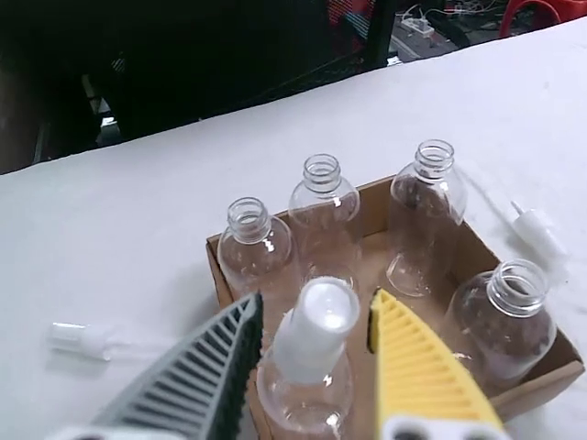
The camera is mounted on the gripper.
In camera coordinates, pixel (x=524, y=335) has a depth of 17.0 cm.
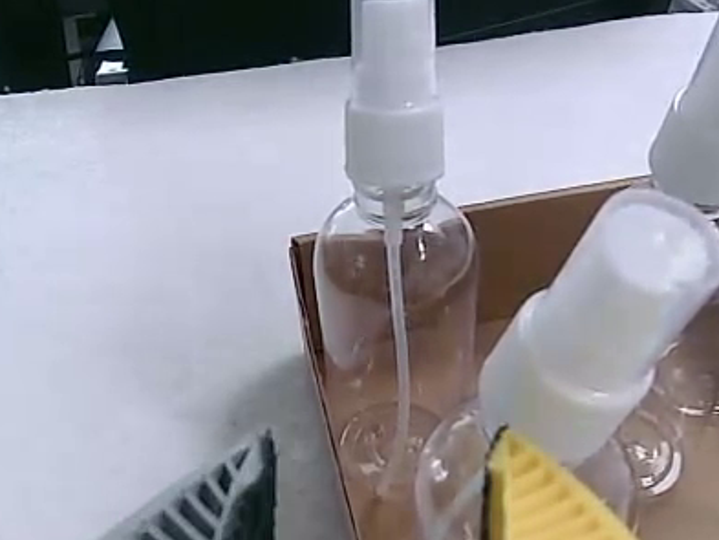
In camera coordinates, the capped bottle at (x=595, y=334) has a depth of 12.3 cm.
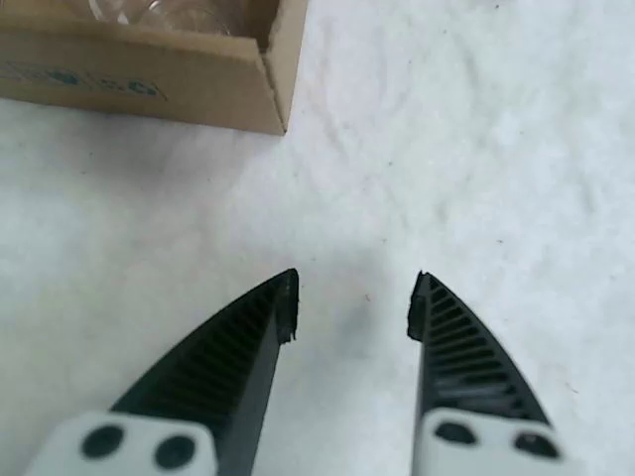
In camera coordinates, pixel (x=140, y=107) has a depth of 15.4 cm.
